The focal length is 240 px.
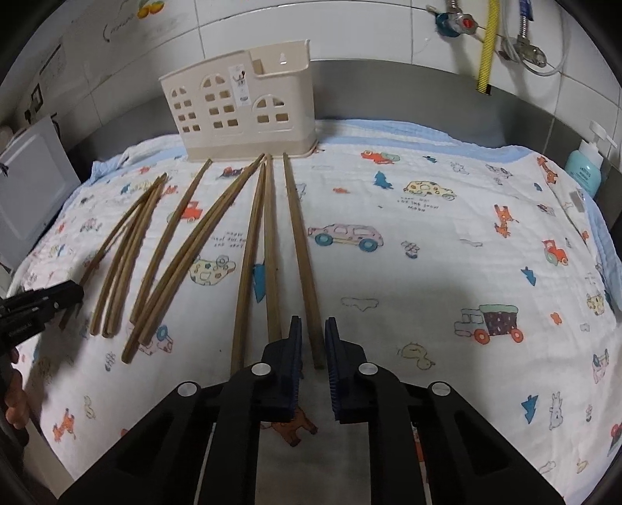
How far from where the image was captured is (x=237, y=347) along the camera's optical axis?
0.126 metres

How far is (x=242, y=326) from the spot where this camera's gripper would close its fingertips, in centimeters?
4.2

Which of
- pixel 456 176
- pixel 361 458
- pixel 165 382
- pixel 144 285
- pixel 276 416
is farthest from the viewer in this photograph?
pixel 456 176

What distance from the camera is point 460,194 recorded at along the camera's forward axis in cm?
20.1

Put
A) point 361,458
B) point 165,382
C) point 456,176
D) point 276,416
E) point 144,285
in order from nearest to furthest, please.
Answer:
point 276,416 → point 361,458 → point 165,382 → point 144,285 → point 456,176

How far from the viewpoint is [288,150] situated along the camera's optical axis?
10.21 inches

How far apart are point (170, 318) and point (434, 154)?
1.100 feet

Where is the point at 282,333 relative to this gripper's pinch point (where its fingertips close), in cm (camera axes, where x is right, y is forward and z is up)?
(-1.7, 0.4, -0.3)

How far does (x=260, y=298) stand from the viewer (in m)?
0.149

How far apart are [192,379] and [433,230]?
202mm

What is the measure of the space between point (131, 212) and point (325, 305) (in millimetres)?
258

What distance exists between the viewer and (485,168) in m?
0.239

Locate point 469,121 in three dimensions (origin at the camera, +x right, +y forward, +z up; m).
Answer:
(0.262, 0.276, 0.235)

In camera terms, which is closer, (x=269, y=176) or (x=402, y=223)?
(x=402, y=223)

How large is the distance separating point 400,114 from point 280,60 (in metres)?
0.199

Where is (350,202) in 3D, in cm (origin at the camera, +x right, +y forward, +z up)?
(3.5, 20.2, 5.4)

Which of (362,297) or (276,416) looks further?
(362,297)

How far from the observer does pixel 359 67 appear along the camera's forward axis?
0.253 metres

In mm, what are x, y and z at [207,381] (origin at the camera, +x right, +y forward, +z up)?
(-59, 117, -68)

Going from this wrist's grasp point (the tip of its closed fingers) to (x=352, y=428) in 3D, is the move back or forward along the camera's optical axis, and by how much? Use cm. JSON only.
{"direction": "back", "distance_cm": 3.2}

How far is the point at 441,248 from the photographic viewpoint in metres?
0.162

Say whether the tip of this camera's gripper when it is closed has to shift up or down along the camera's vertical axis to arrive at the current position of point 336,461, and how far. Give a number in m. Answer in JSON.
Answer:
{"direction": "down", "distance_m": 0.059}

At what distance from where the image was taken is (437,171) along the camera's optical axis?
0.754 ft

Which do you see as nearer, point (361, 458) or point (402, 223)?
point (361, 458)

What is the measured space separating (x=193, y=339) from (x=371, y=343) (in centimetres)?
10.8

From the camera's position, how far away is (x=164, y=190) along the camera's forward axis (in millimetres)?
258

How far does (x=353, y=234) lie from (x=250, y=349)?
0.109 m
